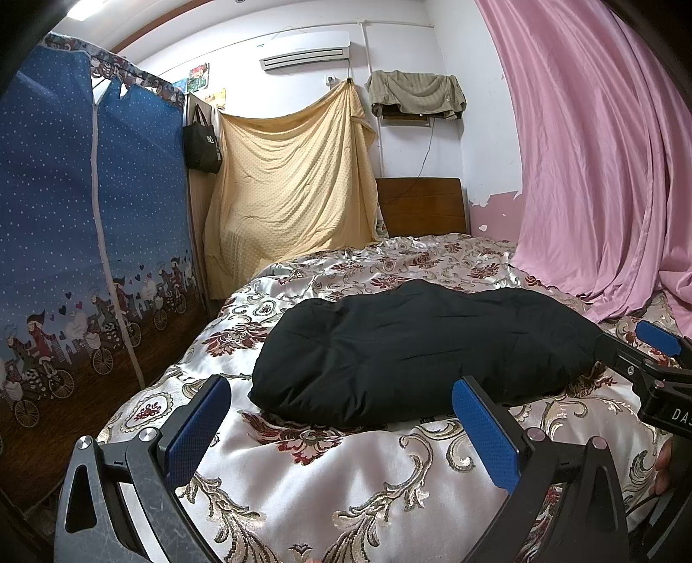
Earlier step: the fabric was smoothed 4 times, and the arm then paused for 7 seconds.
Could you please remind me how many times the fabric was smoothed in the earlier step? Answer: The fabric was smoothed 4 times.
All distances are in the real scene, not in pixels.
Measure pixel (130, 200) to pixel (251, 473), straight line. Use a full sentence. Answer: Taking depth into account, pixel (130, 200) and pixel (251, 473) are 1084 millimeters apart.
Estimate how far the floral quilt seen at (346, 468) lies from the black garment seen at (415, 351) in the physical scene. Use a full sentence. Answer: The distance of the black garment seen at (415, 351) from the floral quilt seen at (346, 468) is about 163 millimeters.
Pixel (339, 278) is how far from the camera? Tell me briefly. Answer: The camera sees pixel (339, 278) at a depth of 948 millimeters.
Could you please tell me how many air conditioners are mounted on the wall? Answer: There is one air conditioner on the wall.
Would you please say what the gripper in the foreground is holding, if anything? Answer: The gripper in the foreground isn't holding anything; its jaws are open.
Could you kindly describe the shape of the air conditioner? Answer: The air conditioner is a long, horizontal rectangular shape with slightly rounded edges.
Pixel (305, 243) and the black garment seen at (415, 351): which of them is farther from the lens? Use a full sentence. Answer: For pixel (305, 243) versus the black garment seen at (415, 351), the deeper object is pixel (305, 243).
